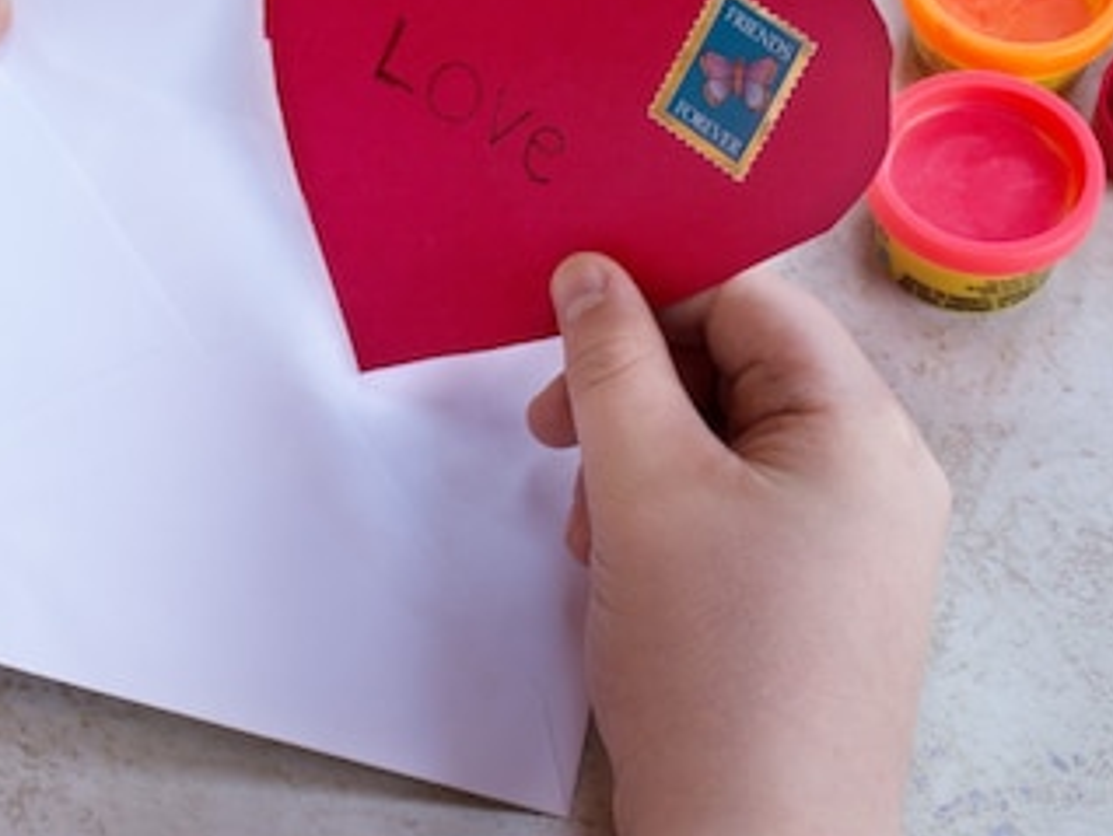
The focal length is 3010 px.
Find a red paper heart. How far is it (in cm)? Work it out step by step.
Position in the image: (547, 78)
Edge pixels: (267, 29), (883, 134)
Size in the image = sqrt((883 - 267)^2 + (134 - 29)^2) = 625 px
Actual size: about 11.4 cm
Distance = focal length * actual size / size in the image = 3010 * 11.4 / 625 = 54.9 cm
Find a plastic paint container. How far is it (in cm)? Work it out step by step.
Position in the image: (981, 190)
Edge pixels: (936, 302), (1027, 82)
Size in the image = sqrt((1027 - 936)^2 + (302 - 82)^2) = 238 px
Actual size: about 4.5 cm
Distance = focal length * actual size / size in the image = 3010 * 4.5 / 238 = 56.9 cm
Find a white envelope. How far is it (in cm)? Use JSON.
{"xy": [176, 376], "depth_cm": 55.5}
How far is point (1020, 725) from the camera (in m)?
0.533
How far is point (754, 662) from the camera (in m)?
0.502
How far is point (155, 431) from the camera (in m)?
0.550
